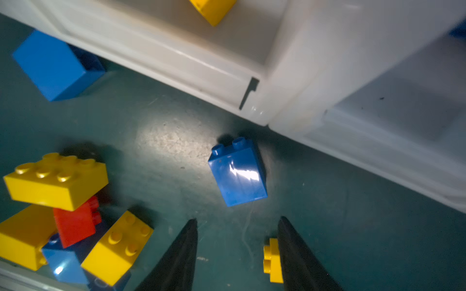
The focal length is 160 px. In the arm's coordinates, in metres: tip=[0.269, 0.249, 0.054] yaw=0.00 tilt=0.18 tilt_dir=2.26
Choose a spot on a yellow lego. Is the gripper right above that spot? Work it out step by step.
Yellow lego: pixel (59, 182)
Going straight down, the gripper lands at: (235, 196)
Gap right in the picture ~ -0.122 m
Gap up in the picture ~ 0.012 m
Picture right, in the arm's axes = (cos(yaw), sin(yaw)) = (cos(0.00), sin(0.00)) = (1.000, 0.000)
Picture up, in the arm's axes = (-sin(yaw), cos(yaw)) = (0.000, 1.000)
Move = gap right * picture right + gap up * picture up = -0.122 * (1.000, 0.000) + 0.012 * (0.000, 1.000) = (-0.122, 0.012) m
Target = tip + move = (0.269, 0.249) + (-0.122, 0.012) = (0.147, 0.261) m
Distance to move = sqrt((-0.122)**2 + 0.012**2) = 0.123 m
Lined up (within 0.02 m)? 0.123 >= 0.02, so no
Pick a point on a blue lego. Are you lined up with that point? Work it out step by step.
Blue lego: pixel (233, 162)
Going straight down, the gripper lands at: (235, 196)
Gap right in the picture ~ -0.002 m
Gap up in the picture ~ 0.026 m
Picture right, in the arm's axes = (cos(yaw), sin(yaw)) = (cos(0.00), sin(0.00)) = (1.000, 0.000)
Picture up, in the arm's axes = (-sin(yaw), cos(yaw)) = (0.000, 1.000)
Move = gap right * picture right + gap up * picture up = -0.002 * (1.000, 0.000) + 0.026 * (0.000, 1.000) = (-0.002, 0.026) m
Target = tip + move = (0.269, 0.249) + (-0.002, 0.026) = (0.267, 0.275) m
Distance to move = sqrt((-0.002)**2 + 0.026**2) = 0.026 m
Lined up (within 0.02 m)? 0.026 >= 0.02, so no
